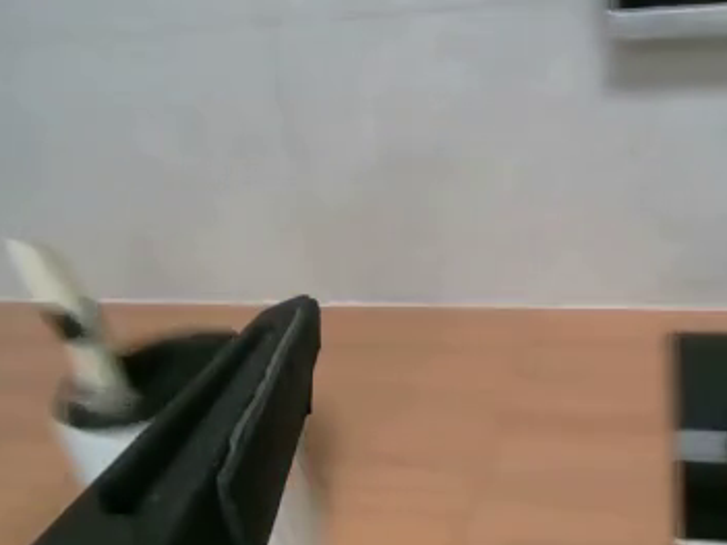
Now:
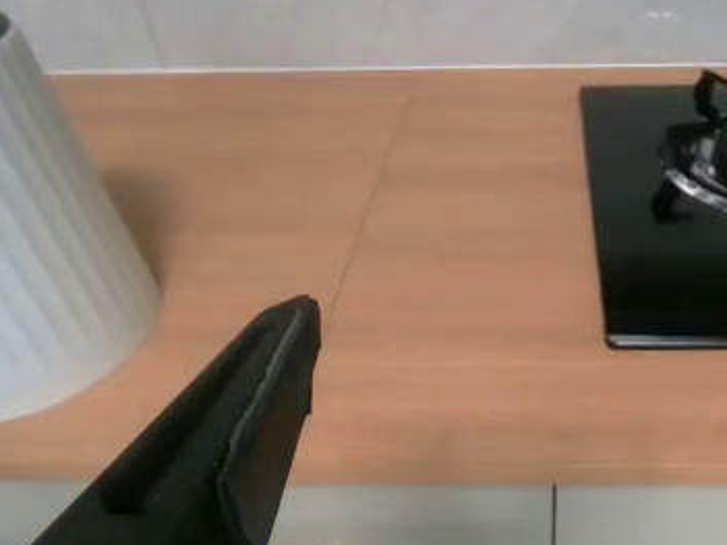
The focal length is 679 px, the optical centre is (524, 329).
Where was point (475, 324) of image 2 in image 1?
out of view
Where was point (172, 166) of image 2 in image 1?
[338, 397]
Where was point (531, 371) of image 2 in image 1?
out of view
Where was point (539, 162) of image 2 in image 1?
[635, 409]
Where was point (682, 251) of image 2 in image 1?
out of view
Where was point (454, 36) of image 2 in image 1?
[567, 282]
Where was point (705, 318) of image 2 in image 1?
out of view
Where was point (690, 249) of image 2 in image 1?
out of view
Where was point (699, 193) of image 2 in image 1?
out of view
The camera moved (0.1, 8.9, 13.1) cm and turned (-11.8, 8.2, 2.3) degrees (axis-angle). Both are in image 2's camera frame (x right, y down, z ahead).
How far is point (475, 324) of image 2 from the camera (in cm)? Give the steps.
Match in image 1: out of view, so can't triangulate
Depth: about 49.4 cm
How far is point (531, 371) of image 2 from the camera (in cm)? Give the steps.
Match in image 1: out of view, so can't triangulate
Depth: about 46.2 cm
